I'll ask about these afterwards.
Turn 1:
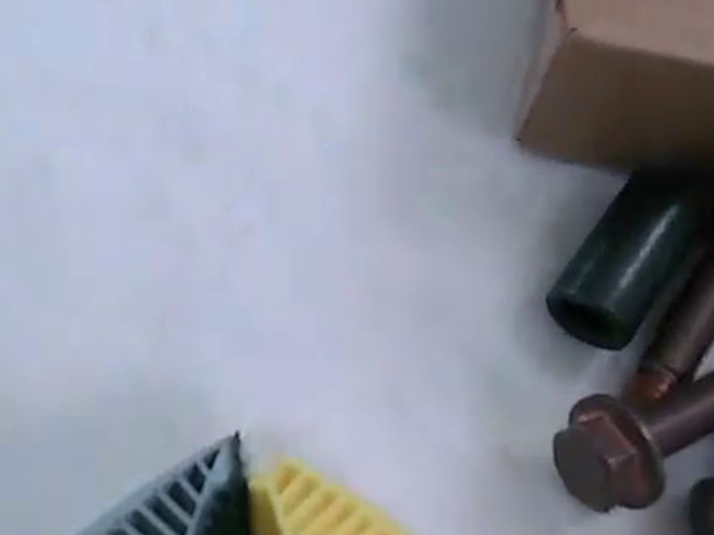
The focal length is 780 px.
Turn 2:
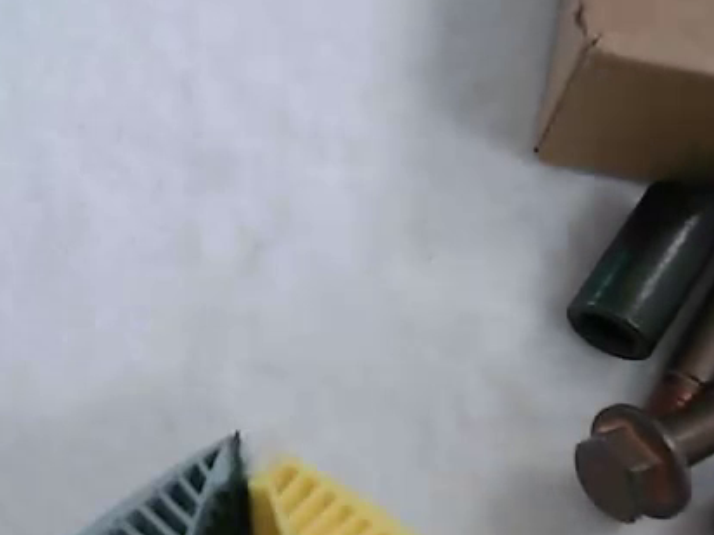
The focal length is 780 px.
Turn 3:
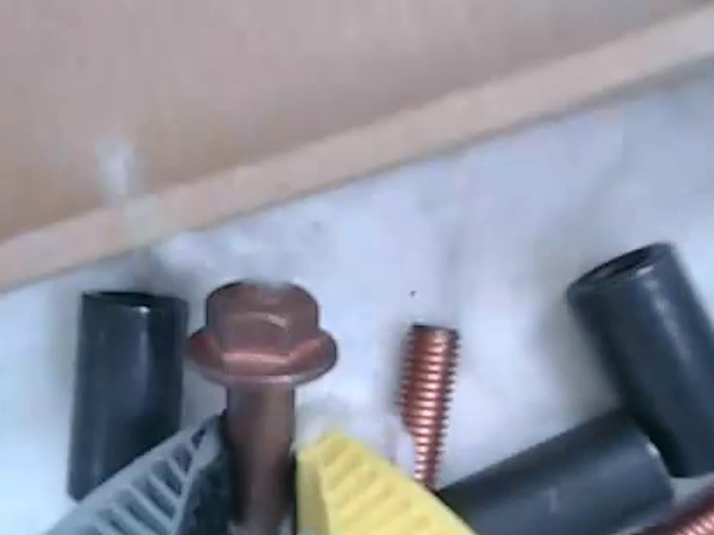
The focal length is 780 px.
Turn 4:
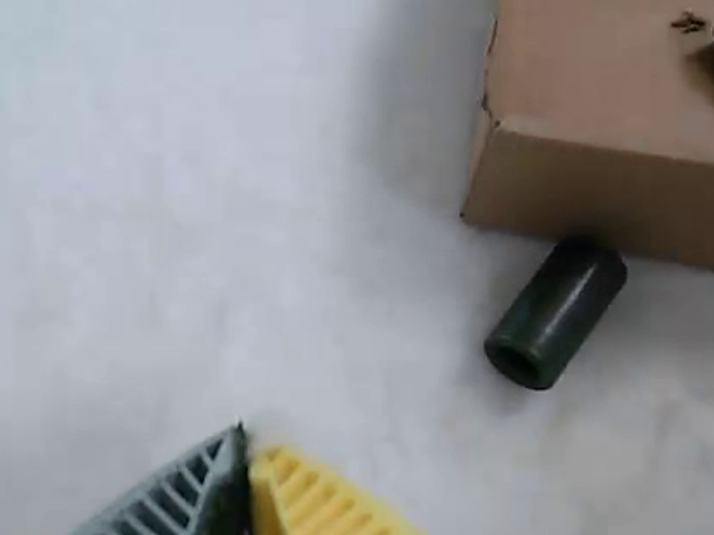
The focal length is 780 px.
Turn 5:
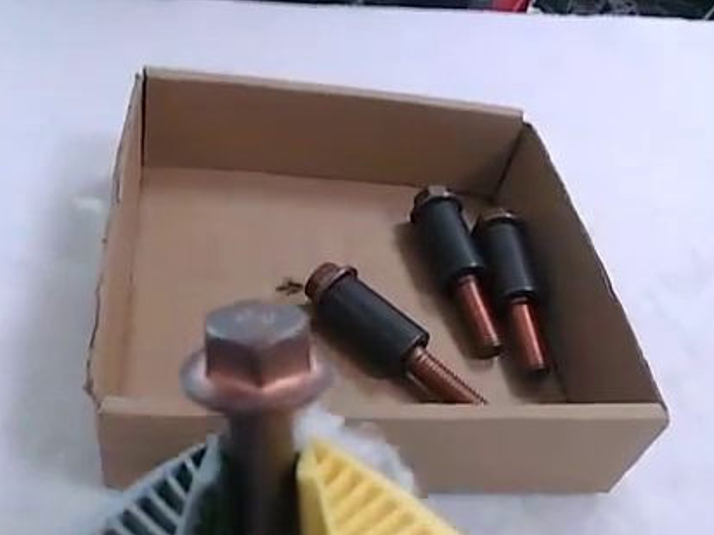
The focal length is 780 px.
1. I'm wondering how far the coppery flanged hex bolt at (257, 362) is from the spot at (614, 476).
177 millimeters.
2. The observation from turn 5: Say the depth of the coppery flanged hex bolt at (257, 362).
106 millimeters.
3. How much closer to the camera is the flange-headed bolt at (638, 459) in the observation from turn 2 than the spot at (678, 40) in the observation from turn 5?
392 millimeters.
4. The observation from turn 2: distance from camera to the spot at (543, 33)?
209 millimeters.
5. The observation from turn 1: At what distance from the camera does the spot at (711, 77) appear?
151 millimeters.
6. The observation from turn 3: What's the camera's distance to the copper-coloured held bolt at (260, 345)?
112 millimeters.
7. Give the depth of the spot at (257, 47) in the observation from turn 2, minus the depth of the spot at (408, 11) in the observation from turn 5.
-299 millimeters.
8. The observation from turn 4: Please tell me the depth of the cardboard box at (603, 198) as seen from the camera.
192 millimeters.
